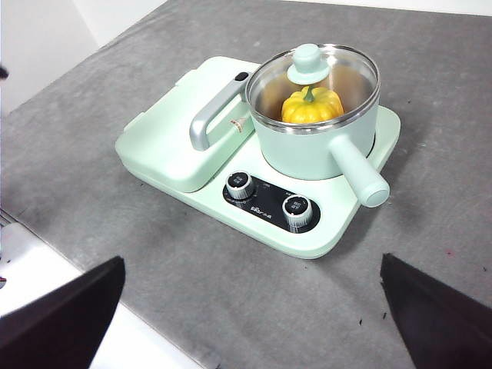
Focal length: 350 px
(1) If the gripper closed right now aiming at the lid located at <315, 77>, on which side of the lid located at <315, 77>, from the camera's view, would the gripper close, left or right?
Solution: left
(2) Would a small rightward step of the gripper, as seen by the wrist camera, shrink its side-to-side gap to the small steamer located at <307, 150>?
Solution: yes
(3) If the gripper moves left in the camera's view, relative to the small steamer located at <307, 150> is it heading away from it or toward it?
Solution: away from it
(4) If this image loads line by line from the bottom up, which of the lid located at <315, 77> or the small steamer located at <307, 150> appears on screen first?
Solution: the small steamer
